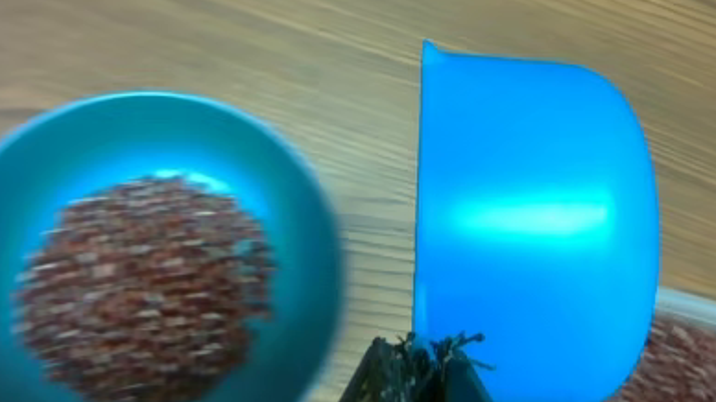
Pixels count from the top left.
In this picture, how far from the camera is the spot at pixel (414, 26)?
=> 16.5 inches
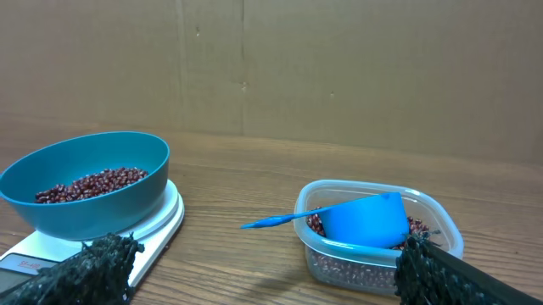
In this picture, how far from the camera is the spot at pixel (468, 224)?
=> 15.0 inches
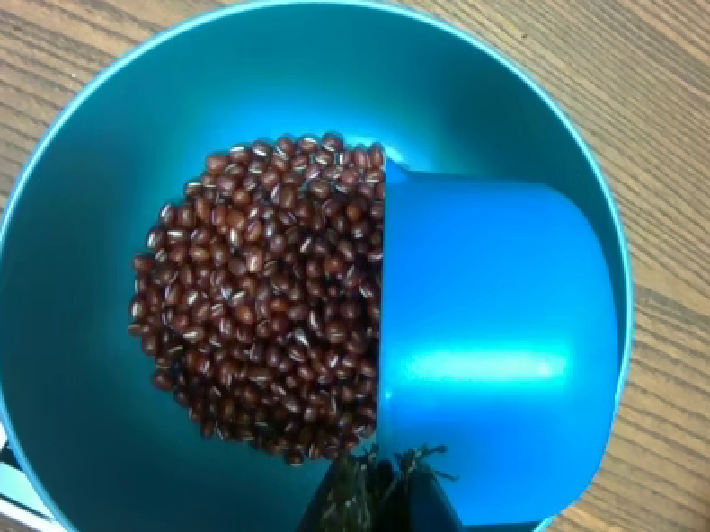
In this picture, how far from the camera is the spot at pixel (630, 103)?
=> 10.4 inches
